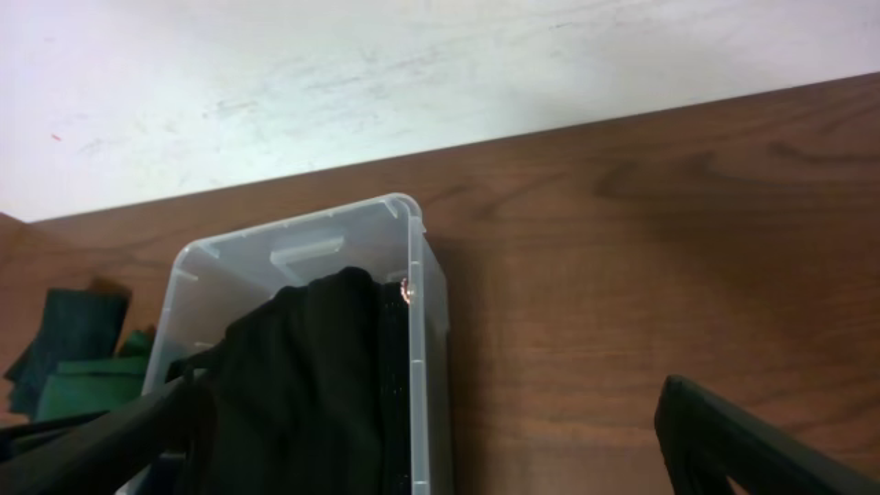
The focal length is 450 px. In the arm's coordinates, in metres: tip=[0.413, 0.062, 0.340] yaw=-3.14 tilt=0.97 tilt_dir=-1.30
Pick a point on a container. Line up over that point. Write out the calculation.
Container: at (418, 275)
Where the gripper would land: (581, 464)
Gap right in the image ≈ -0.096 m
Gap up in the image ≈ 0.134 m
Image right, in the arm's axes = (cos(yaw), sin(yaw)) = (cos(-3.14), sin(-3.14)) = (-1.000, -0.002)
Image up, in the arm's axes = (-sin(yaw), cos(yaw)) = (0.002, -1.000)
Move = gap right × image right + gap up × image up = -0.096 × (-1.000, -0.002) + 0.134 × (0.002, -1.000) = (0.096, -0.134) m
New position = tip + move = (0.413, 0.062) + (0.096, -0.134) = (0.509, -0.072) m
Distance to move = √(0.096² + (-0.134)²) = 0.165 m
Lined up before the move (within 0.02 m)? 0.165 ≥ 0.02, so no
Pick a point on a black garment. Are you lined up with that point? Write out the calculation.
Black garment: at (304, 385)
Where the gripper would land: (581, 464)
Gap right in the image ≈ -0.204 m
Gap up in the image ≈ 0.056 m
Image right, in the arm's axes = (cos(yaw), sin(yaw)) = (cos(-3.14), sin(-3.14)) = (-1.000, -0.002)
Image up, in the arm's axes = (-sin(yaw), cos(yaw)) = (0.002, -1.000)
Move = gap right × image right + gap up × image up = -0.204 × (-1.000, -0.002) + 0.056 × (0.002, -1.000) = (0.204, -0.056) m
New position = tip + move = (0.413, 0.062) + (0.204, -0.056) = (0.617, 0.006) m
Distance to move = √(0.204² + (-0.056)²) = 0.212 m
Lined up (within 0.02 m)? 0.212 ≥ 0.02, so no
